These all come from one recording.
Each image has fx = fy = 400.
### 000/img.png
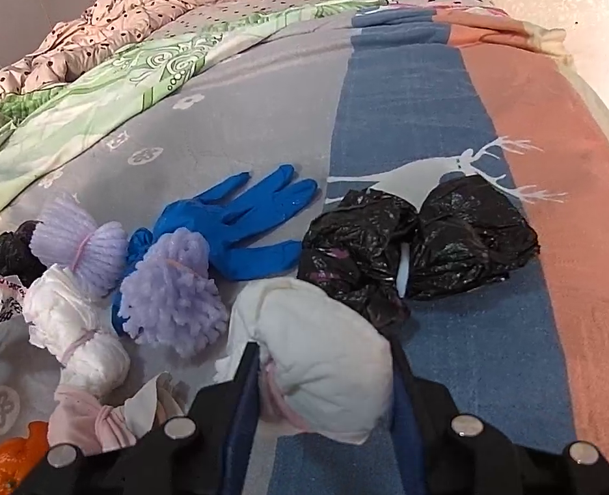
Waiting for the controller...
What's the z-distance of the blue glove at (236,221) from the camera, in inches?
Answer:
11.6
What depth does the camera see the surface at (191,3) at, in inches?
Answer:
55.2
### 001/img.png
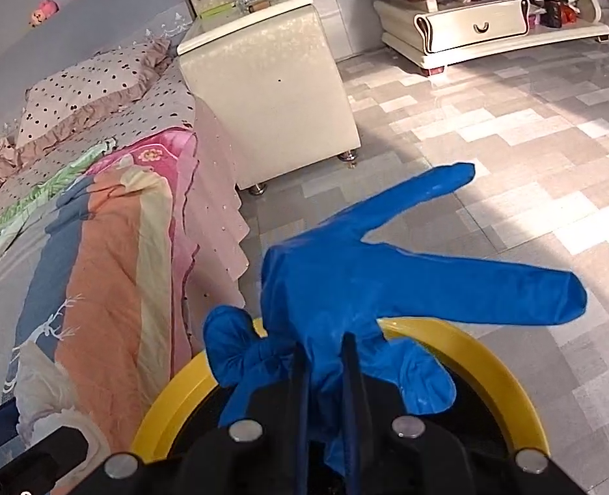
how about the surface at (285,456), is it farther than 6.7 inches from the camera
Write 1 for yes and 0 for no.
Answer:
0
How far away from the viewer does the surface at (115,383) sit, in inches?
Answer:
13.5
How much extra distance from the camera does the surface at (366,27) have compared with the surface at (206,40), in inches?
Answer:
40.7
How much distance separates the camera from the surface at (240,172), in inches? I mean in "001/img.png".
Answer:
53.3
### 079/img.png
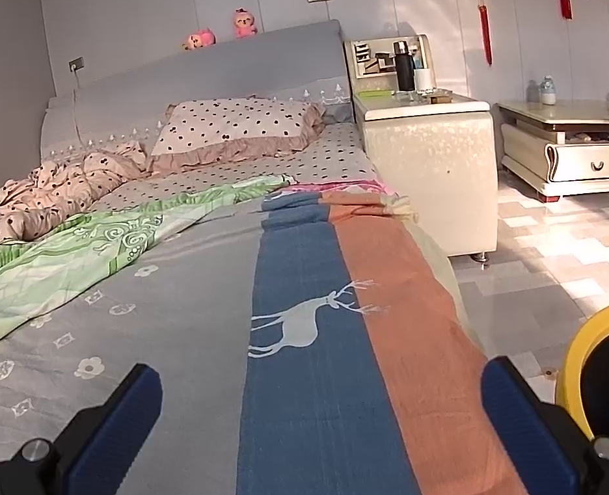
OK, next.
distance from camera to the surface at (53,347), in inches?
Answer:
20.3
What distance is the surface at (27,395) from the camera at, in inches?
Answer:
16.2
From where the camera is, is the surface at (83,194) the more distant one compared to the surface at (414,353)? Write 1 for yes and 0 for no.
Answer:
1
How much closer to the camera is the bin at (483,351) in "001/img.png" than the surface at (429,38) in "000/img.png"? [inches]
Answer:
8.4
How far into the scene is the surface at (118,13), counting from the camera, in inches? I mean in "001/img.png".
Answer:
62.7
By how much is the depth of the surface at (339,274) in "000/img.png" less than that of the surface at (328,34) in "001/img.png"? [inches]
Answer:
77.0
